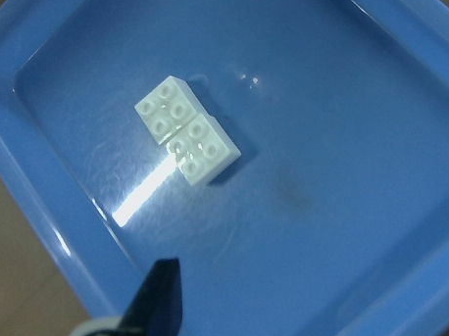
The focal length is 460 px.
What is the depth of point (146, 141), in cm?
30.3
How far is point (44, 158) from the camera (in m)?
0.313
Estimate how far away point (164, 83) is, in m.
0.284
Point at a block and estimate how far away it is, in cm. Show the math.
Location: (204, 149)
Edges: (184, 127), (218, 172)
Span in the image = √((218 - 184)² + (172 - 127)²) = 56 px
Actual span ≈ 3.4 cm
Depth = focal length × actual span / span in the image = 460 × 3.4 / 56 = 27.9 cm
